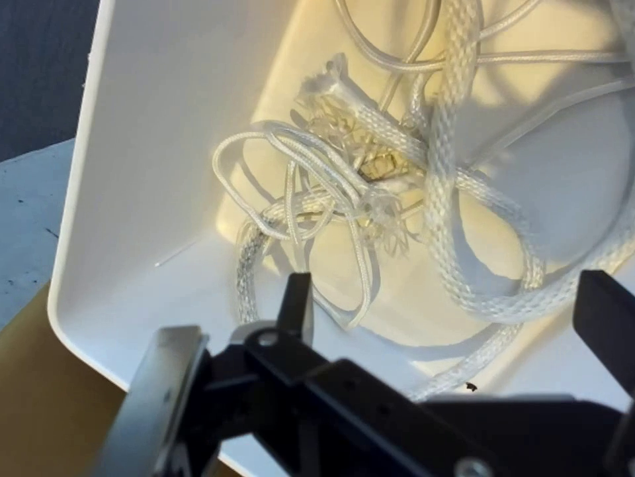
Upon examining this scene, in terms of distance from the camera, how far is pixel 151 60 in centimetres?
26.5

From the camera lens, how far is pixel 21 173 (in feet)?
2.305

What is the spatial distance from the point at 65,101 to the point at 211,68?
1237 millimetres

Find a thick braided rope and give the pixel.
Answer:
(443,218)

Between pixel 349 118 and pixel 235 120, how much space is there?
0.282 ft

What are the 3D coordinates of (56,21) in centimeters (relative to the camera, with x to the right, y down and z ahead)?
(-64.5, -54.0, 127.2)

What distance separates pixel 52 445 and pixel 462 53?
0.356 meters

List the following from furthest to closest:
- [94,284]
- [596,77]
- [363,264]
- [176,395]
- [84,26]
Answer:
[84,26], [363,264], [94,284], [596,77], [176,395]

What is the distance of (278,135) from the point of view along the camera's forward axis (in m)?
0.360

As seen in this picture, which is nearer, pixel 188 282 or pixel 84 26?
pixel 188 282

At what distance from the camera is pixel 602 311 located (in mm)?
136

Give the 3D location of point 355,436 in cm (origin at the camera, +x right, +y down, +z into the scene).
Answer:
(0.7, 3.4, 8.3)

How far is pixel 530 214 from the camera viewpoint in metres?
0.319

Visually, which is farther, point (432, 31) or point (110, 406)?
point (110, 406)

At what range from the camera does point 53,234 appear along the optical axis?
25.75 inches

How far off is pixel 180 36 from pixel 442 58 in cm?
15.7

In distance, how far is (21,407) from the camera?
32.9cm

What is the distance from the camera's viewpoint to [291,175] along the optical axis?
1.233 feet
